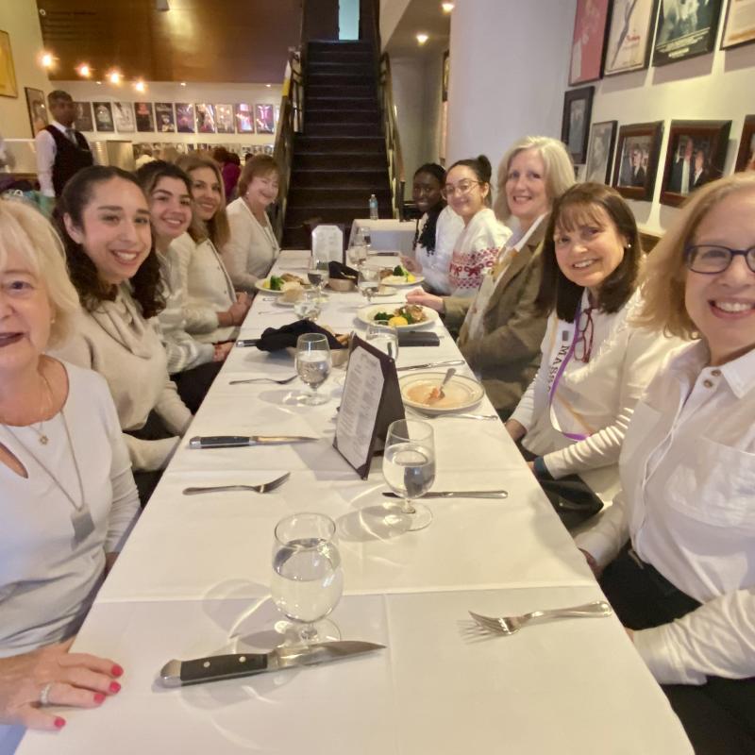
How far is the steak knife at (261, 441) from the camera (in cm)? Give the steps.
Edges: (189, 441), (315, 441)
Real size across the line of sight ≈ 28.5 cm
Size in pixels = 315 − 189 = 126 px
Focal length ≈ 600 px
Depth = focal length × real size ÷ size in pixels = 600 × 28.5 ÷ 126 = 135.7 cm
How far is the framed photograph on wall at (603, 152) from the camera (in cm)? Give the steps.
Edges: (604, 121), (596, 182)
Real size across the line of sight ≈ 34.1 cm
Size in pixels = √((604 − 596)² + (182 − 121)²) = 62 px
Depth = focal length × real size ÷ size in pixels = 600 × 34.1 ÷ 62 = 330.0 cm
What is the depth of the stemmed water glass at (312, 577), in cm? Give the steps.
Edges: (307, 512), (307, 641)
Real size across the line of sight ≈ 17.5 cm
Size in pixels = 641 − 512 = 129 px
Depth = focal length × real size ÷ size in pixels = 600 × 17.5 ÷ 129 = 81.4 cm
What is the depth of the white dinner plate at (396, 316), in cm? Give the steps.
Edges: (356, 317), (438, 317)
Real size across the line of sight ≈ 33.5 cm
Size in pixels = 438 − 356 = 82 px
Depth = focal length × real size ÷ size in pixels = 600 × 33.5 ÷ 82 = 245.1 cm
